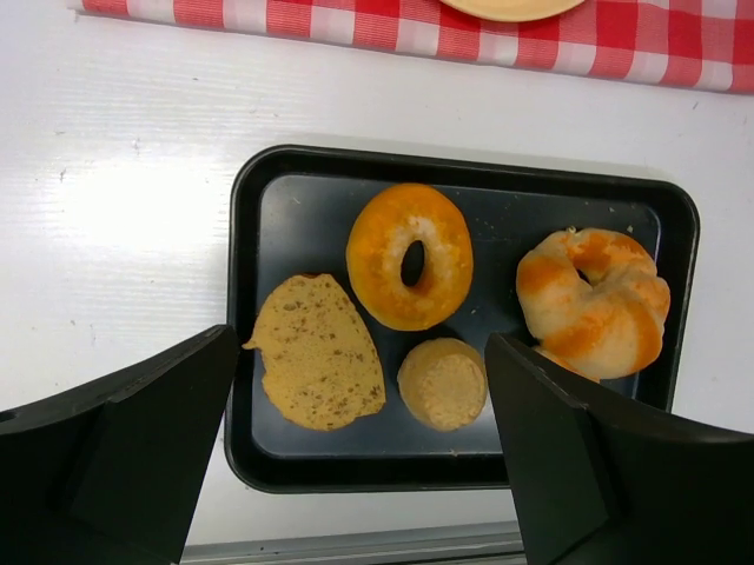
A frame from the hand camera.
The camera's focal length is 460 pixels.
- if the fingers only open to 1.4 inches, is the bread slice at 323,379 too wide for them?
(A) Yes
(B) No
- (A)
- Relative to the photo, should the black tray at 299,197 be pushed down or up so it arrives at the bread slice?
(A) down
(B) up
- (A)
